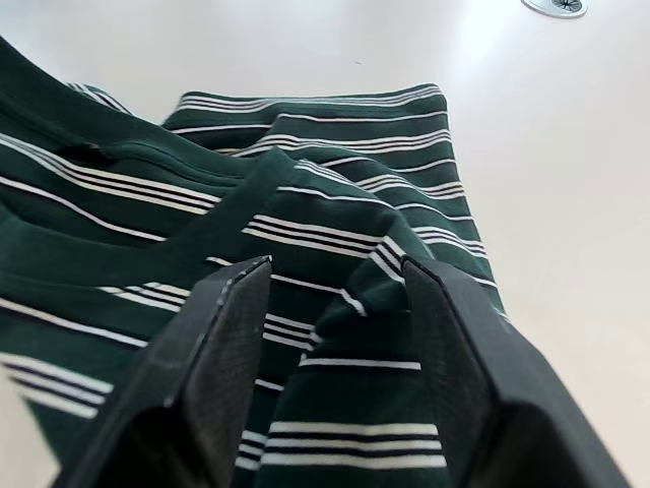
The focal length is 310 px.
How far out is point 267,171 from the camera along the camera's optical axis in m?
0.139

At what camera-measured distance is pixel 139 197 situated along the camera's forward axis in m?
0.145

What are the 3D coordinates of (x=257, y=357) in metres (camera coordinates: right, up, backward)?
(-0.019, -0.028, -0.085)

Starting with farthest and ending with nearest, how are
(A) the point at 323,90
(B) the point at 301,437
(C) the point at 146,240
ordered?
1. (A) the point at 323,90
2. (C) the point at 146,240
3. (B) the point at 301,437

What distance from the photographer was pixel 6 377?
0.116m

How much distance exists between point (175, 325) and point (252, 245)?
0.238ft

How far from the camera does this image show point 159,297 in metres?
0.128

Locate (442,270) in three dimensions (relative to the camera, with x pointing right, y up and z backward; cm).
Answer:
(3.0, -0.3, -7.9)

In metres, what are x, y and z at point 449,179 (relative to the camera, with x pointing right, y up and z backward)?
(0.066, 0.042, -0.166)

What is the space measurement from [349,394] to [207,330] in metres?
0.057

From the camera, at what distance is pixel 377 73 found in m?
0.215

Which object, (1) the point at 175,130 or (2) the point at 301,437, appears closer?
(2) the point at 301,437

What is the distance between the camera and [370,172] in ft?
0.501

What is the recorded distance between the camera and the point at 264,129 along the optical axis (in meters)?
0.176

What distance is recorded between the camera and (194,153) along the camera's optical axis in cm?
16.5

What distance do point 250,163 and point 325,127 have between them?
0.168 ft

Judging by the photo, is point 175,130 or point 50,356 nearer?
point 50,356

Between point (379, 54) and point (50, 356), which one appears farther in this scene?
point (379, 54)

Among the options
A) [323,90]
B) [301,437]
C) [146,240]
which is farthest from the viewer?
[323,90]

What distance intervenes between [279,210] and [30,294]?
0.335 ft

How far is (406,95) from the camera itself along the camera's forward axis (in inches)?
7.78

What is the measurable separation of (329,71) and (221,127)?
92 mm

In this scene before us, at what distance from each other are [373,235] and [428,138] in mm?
94
